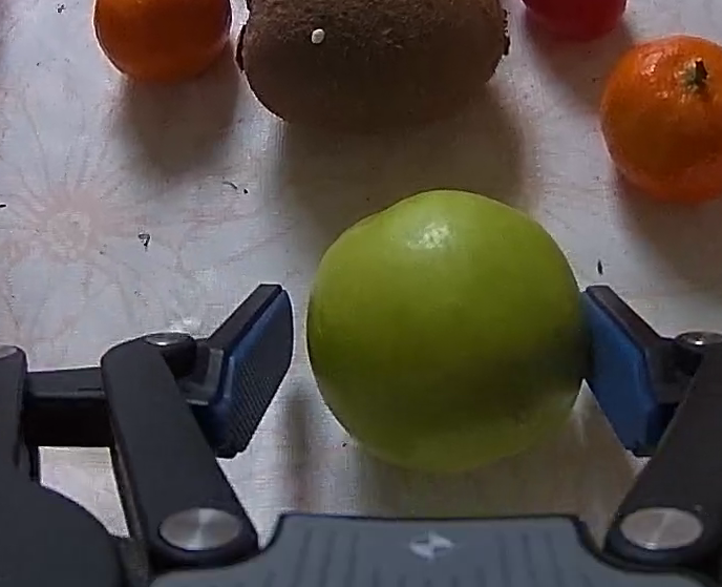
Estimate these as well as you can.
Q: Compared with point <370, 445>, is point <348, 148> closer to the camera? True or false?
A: false
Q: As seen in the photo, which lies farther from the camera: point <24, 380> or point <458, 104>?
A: point <458, 104>
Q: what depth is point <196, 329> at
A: 18.3 centimeters
